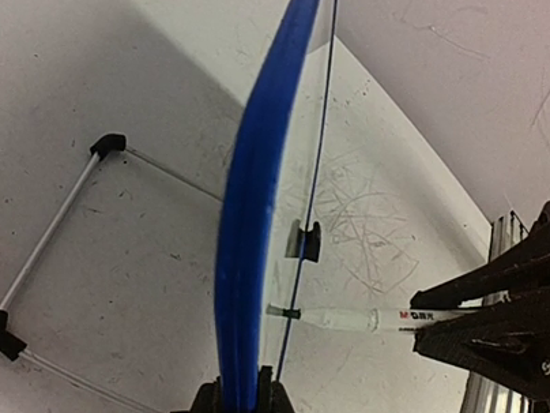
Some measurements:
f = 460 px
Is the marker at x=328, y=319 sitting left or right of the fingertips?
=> right
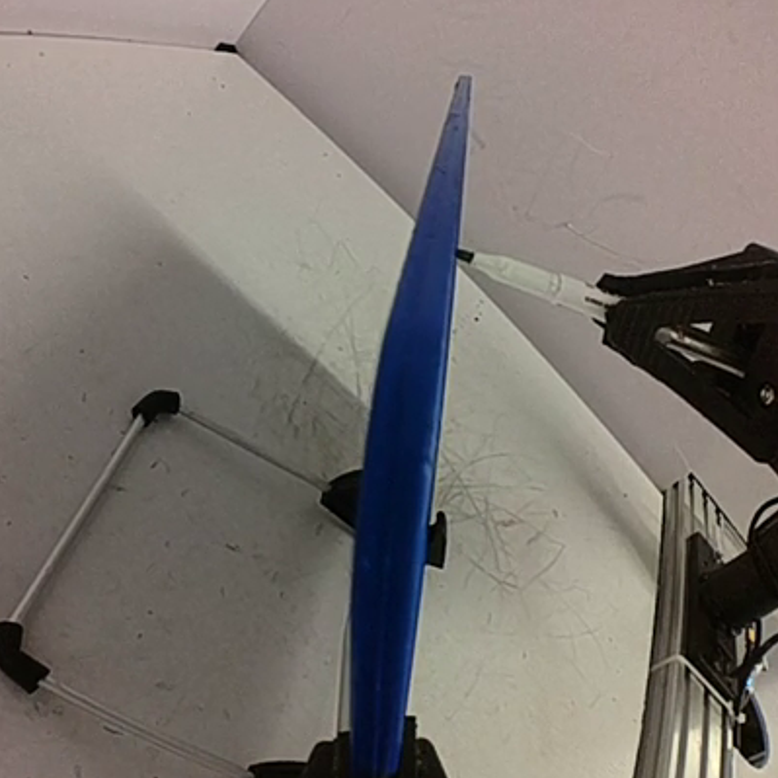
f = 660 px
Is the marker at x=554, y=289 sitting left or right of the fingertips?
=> right
